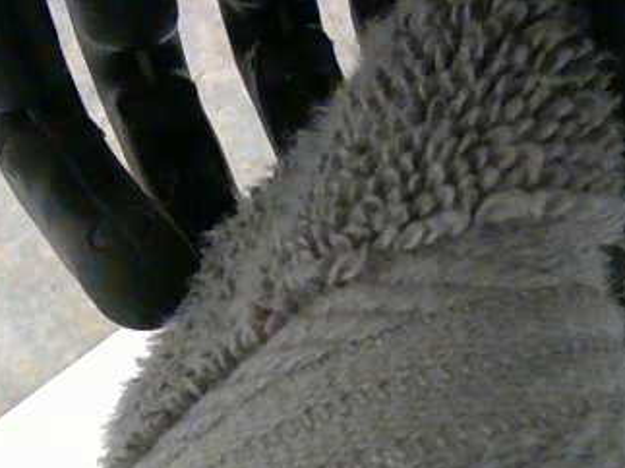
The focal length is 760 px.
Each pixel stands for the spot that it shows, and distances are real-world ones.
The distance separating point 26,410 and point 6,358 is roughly 52 mm.
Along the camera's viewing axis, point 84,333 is 719 mm out.
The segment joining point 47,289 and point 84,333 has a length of 53 mm.
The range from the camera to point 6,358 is 702 mm.
